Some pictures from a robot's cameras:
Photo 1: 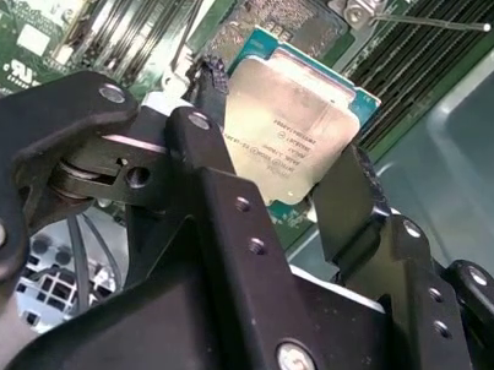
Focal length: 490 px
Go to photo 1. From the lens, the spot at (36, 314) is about 23.2 cm away.
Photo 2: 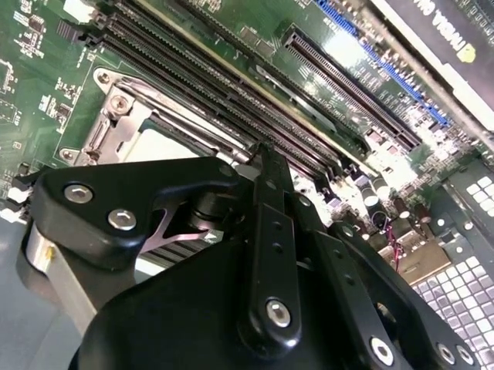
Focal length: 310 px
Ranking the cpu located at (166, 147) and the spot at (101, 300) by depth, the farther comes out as the cpu located at (166, 147).
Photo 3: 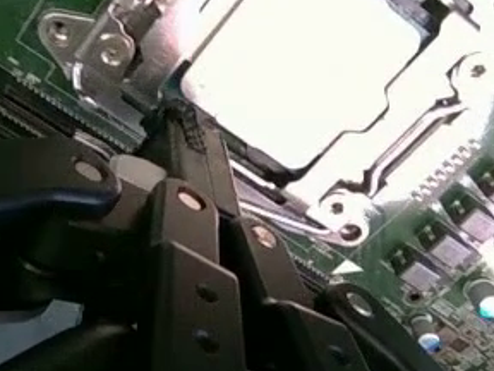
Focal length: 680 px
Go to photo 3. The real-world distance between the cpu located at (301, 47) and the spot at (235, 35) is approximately 1.5 cm.
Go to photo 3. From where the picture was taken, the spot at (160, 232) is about 10.5 cm away.
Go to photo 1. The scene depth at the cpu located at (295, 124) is 15.1 cm.
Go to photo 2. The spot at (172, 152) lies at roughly 16.5 cm from the camera.
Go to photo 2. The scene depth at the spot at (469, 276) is 16.9 cm.
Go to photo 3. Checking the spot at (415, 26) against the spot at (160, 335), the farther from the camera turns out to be the spot at (415, 26).
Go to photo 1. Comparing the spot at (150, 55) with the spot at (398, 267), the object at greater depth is the spot at (150, 55).
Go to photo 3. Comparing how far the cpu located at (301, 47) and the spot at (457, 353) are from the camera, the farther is the spot at (457, 353).
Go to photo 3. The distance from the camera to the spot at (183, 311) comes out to 8.7 cm.
